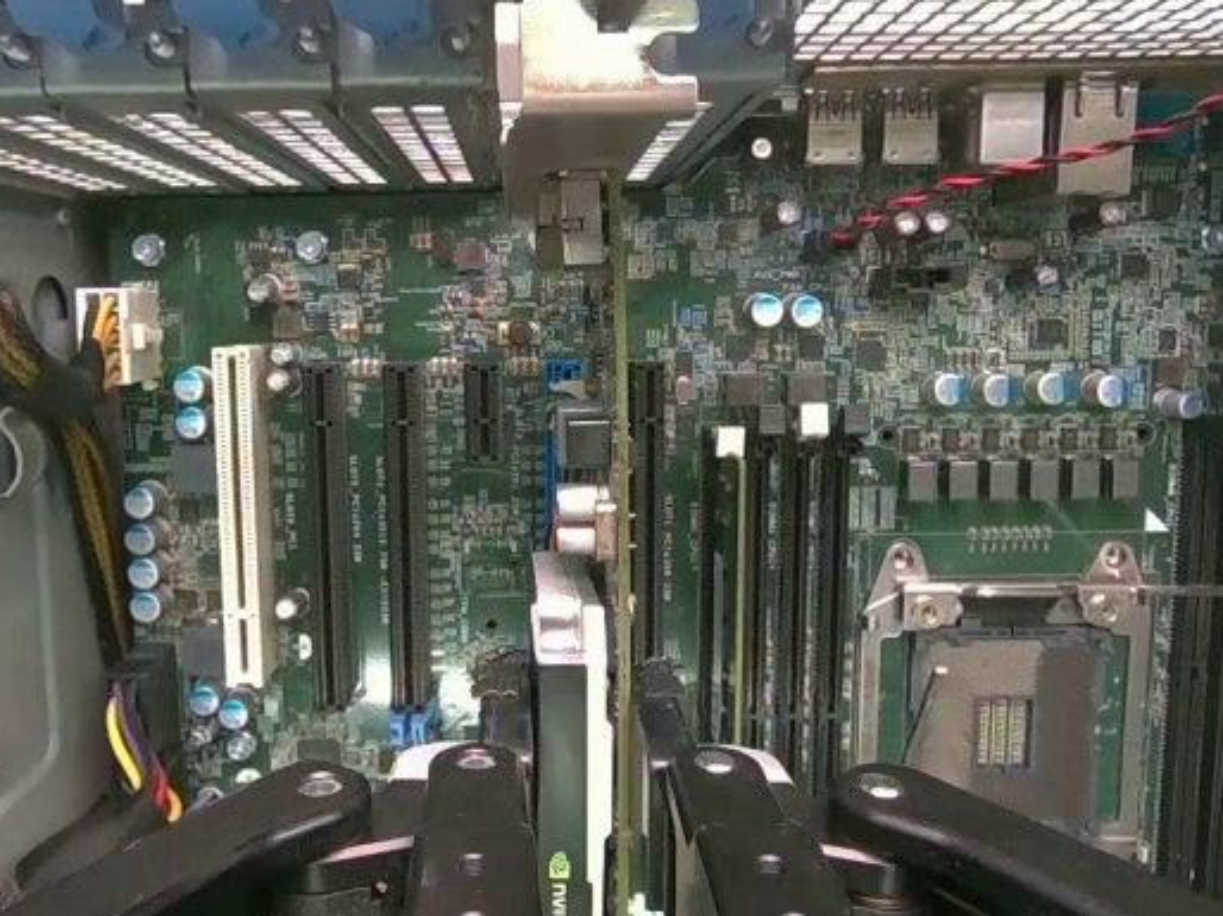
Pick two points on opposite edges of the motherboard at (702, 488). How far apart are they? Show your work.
Physical span ≈ 27.3 cm
Edge pixels: (130, 485), (1184, 491)
Span in pixels = sqrt((1184 - 130)^2 + (491 - 485)^2) = 1054 px
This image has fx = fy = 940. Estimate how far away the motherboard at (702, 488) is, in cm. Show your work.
Distance = focal length * physical span / span in pixels = 940 * 27.3 / 1054 = 24.3 cm
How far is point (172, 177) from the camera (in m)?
0.206
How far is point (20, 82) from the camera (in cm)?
12.8
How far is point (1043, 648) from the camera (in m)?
0.243
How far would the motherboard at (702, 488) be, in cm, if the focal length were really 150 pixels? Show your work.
Distance = focal length * physical span / span in pixels = 150 * 27.3 / 1054 = 3.9 cm
